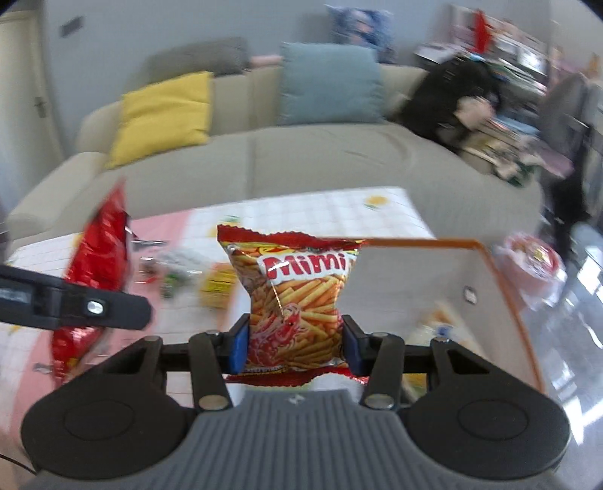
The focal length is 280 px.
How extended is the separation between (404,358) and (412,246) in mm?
262

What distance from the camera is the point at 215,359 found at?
77mm

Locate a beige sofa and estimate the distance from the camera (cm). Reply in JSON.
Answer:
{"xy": [320, 158], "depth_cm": 78.3}

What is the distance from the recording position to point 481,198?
72.0cm

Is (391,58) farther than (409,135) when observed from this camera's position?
Yes

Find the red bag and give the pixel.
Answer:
(100, 271)

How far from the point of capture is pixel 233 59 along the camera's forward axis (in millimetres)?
1087

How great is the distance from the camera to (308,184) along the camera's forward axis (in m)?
0.694

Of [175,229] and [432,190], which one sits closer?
[175,229]

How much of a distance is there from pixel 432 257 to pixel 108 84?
174.2 cm

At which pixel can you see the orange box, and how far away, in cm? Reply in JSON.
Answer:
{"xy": [501, 286], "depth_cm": 25.1}

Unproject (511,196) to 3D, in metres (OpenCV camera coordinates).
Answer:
(0.706, -0.192, 0.720)

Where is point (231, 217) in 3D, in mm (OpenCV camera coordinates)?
(-139, -80, 595)

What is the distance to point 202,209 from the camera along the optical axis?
2.088 ft

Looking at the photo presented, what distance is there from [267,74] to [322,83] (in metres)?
0.287

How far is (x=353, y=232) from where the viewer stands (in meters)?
0.526

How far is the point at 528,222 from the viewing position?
758mm

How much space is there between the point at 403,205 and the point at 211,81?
3.401 feet

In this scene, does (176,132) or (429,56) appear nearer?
(176,132)

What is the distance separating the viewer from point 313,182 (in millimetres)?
699
